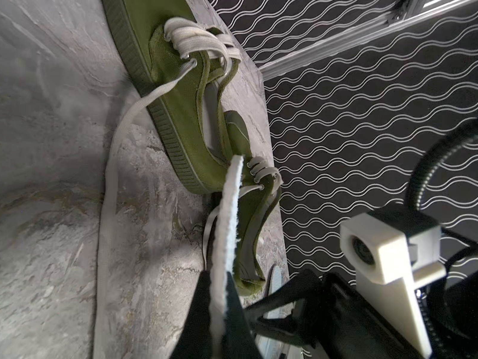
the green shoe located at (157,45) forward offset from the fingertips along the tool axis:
15.4 cm
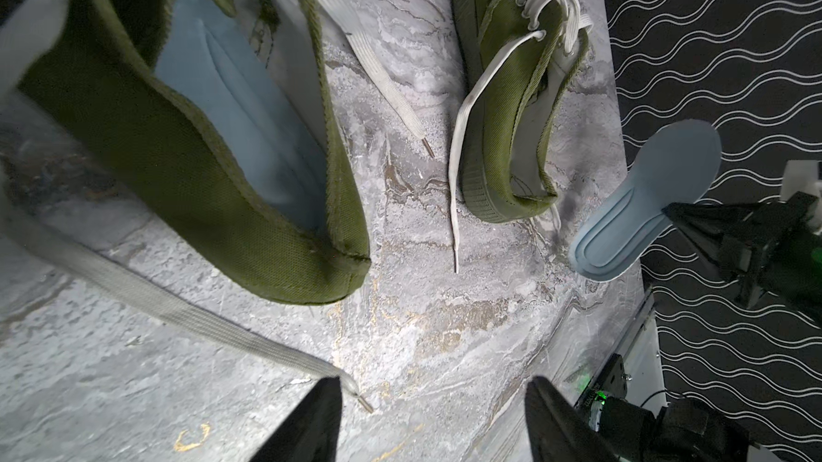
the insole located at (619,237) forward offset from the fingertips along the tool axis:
22.6 cm
